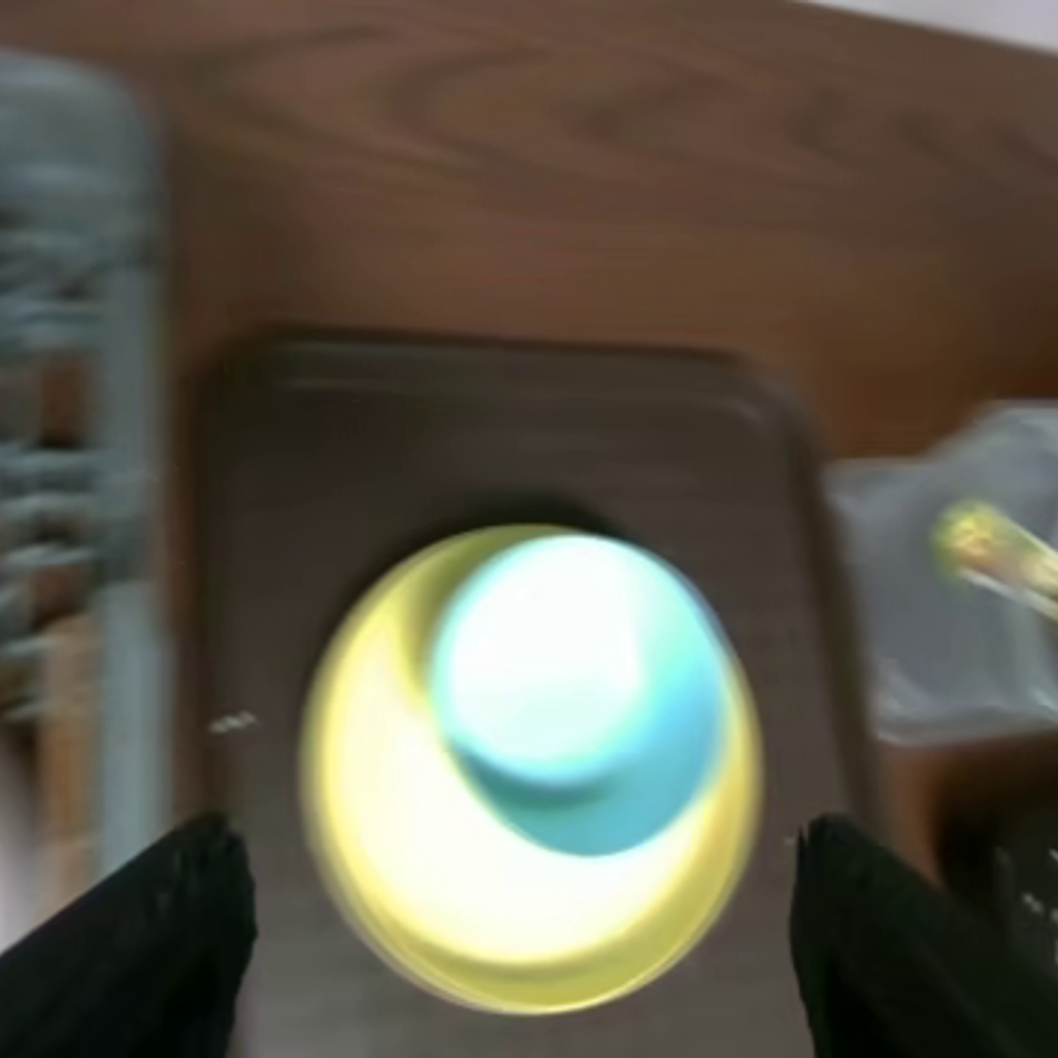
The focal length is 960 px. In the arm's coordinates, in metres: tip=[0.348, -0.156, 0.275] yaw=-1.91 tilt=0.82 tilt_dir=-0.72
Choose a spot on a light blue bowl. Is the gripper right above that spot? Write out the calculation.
Light blue bowl: pixel (577, 648)
Spot straight below the gripper: (218, 829)
Gap right in the picture ≈ 0.138 m
Gap up in the picture ≈ 0.074 m
Picture right, in the arm's axes = (cos(yaw), sin(yaw)) = (cos(-1.91), sin(-1.91)) = (-0.333, -0.943)
Picture up, in the arm's axes = (-sin(yaw), cos(yaw)) = (0.943, -0.333)
Move = gap right · picture right + gap up · picture up = 0.138 · (-0.333, -0.943) + 0.074 · (0.943, -0.333) = (0.024, -0.155) m
Target = tip + move = (0.348, -0.156) + (0.024, -0.155) = (0.372, -0.311) m
Distance to move = √(0.024² + (-0.155)²) = 0.157 m
Lined up (within 0.02 m)? 0.157 ≥ 0.02, so no
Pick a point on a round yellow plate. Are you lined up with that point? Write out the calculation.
Round yellow plate: pixel (524, 927)
Spot straight below the gripper: (218, 829)
Gap right in the picture ≈ 0.118 m
Gap up in the picture ≈ -0.036 m
Picture right, in the arm's axes = (cos(yaw), sin(yaw)) = (cos(-1.91), sin(-1.91)) = (-0.333, -0.943)
Picture up, in the arm's axes = (-sin(yaw), cos(yaw)) = (0.943, -0.333)
Move = gap right · picture right + gap up · picture up = 0.118 · (-0.333, -0.943) + (-0.036) · (0.943, -0.333) = (-0.073, -0.099) m
Target = tip + move = (0.348, -0.156) + (-0.073, -0.099) = (0.275, -0.255) m
Distance to move = √((-0.073)² + (-0.099)²) = 0.123 m
Lined up (within 0.02 m)? 0.123 ≥ 0.02, so no
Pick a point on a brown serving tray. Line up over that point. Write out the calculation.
Brown serving tray: pixel (380, 445)
Spot straight below the gripper: (218, 829)
Gap right in the picture ≈ 0.051 m
Gap up in the picture ≈ 0.155 m
Picture right, in the arm's axes = (cos(yaw), sin(yaw)) = (cos(-1.91), sin(-1.91)) = (-0.333, -0.943)
Picture up, in the arm's axes = (-sin(yaw), cos(yaw)) = (0.943, -0.333)
Move = gap right · picture right + gap up · picture up = 0.051 · (-0.333, -0.943) + 0.155 · (0.943, -0.333) = (0.129, -0.100) m
Target = tip + move = (0.348, -0.156) + (0.129, -0.100) = (0.477, -0.256) m
Distance to move = √(0.129² + (-0.100)²) = 0.163 m
Already lined up (within 0.02 m)? 0.163 ≥ 0.02, so no
